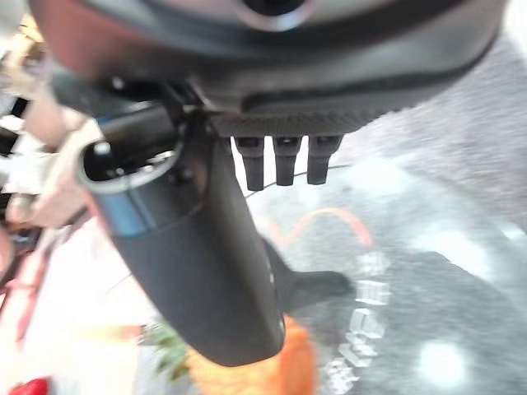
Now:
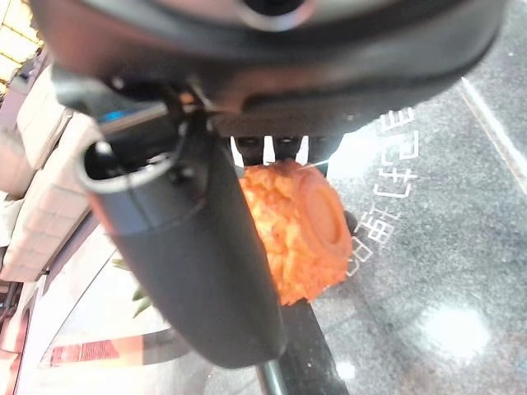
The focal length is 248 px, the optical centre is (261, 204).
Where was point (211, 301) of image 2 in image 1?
on the gripper
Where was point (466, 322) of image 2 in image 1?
out of view
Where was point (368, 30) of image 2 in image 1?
on the gripper
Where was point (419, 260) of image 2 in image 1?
out of view
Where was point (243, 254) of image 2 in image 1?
on the gripper
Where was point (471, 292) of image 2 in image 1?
out of view
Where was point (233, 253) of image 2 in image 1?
on the gripper
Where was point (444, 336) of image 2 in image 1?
out of view
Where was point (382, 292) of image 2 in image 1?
out of view
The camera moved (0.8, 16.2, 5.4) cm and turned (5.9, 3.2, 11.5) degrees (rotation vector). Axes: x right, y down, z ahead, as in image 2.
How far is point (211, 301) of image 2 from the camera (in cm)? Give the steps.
Match in image 1: it moves with the camera, so can't triangulate
Depth: about 6.1 cm
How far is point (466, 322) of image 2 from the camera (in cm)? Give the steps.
Match in image 1: out of view, so can't triangulate
Depth: about 11.9 cm
